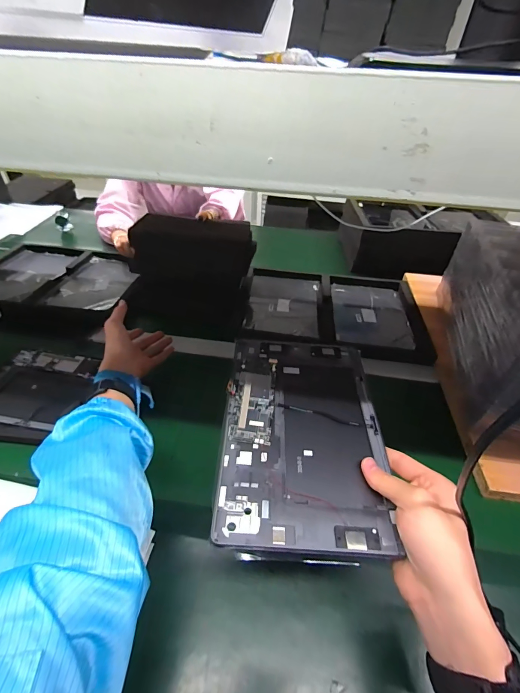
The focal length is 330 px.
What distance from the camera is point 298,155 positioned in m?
0.157

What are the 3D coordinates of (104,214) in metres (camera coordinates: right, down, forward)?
(-0.507, -0.431, 1.068)

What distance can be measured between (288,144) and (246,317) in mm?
590

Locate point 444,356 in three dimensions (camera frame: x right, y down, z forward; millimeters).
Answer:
(363, 19, 642)

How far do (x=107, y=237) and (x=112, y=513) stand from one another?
0.953 metres

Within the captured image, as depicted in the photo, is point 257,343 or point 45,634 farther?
point 257,343

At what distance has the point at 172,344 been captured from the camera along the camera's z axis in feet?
2.155

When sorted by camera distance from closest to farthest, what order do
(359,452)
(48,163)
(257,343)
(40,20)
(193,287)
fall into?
1. (48,163)
2. (40,20)
3. (359,452)
4. (257,343)
5. (193,287)

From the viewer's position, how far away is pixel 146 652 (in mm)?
338

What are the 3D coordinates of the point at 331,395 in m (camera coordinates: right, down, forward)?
(0.086, 0.059, 0.393)

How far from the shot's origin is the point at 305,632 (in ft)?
1.148

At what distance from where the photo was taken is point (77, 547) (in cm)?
24.4

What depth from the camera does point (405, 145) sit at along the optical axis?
150 mm

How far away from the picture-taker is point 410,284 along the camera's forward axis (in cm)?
84.4

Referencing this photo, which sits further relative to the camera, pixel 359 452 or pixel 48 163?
pixel 359 452

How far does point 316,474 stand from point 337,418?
73mm

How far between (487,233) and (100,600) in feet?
2.737

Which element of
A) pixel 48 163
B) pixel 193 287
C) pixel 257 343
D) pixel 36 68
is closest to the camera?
pixel 36 68

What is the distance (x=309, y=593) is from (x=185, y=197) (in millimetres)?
1188

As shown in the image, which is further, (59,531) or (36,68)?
(59,531)

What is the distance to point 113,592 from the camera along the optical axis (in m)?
0.228

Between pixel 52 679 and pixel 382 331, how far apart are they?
70.9cm

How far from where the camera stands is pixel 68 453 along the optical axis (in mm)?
306
